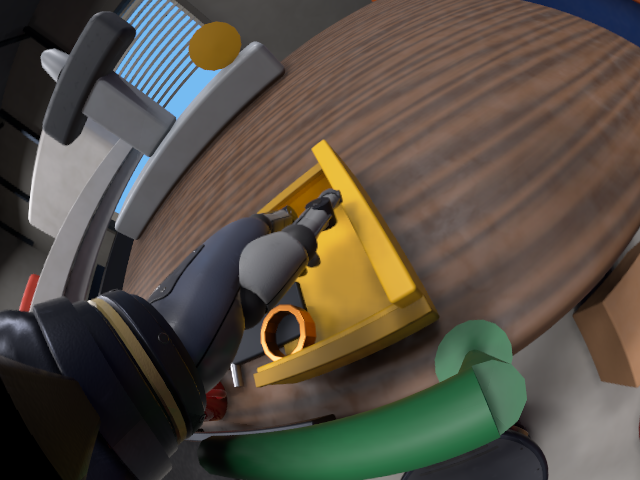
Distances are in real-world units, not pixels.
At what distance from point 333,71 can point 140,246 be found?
3.985ft

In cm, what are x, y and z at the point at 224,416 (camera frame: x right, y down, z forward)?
(-15.0, 27.7, 28.8)

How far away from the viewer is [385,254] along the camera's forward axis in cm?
16.1

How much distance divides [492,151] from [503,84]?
15.3 centimetres

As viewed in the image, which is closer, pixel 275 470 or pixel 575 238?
pixel 275 470

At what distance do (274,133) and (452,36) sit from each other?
1.641 ft

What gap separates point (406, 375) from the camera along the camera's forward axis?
0.192 m

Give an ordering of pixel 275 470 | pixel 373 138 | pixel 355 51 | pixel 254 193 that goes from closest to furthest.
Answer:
pixel 275 470 → pixel 373 138 → pixel 254 193 → pixel 355 51

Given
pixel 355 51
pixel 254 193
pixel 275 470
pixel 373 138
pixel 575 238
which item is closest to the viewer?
pixel 275 470

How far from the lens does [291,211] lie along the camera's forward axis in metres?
0.184

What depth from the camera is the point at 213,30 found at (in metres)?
0.566

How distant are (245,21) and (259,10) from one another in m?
0.276

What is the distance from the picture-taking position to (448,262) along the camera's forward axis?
0.215m

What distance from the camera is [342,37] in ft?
2.198

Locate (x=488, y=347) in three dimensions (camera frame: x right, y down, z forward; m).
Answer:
(0.139, 0.089, 0.152)

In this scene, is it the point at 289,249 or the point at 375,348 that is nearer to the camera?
the point at 289,249

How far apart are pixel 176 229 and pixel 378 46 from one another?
833 mm

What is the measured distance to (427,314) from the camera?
0.153 metres

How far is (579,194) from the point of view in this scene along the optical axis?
14.3 cm

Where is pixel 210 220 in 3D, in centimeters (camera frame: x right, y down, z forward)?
(-27.4, -4.9, 56.2)

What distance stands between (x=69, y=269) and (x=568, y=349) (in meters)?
2.658

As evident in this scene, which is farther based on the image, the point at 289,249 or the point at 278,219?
the point at 278,219

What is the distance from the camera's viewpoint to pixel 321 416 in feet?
0.654
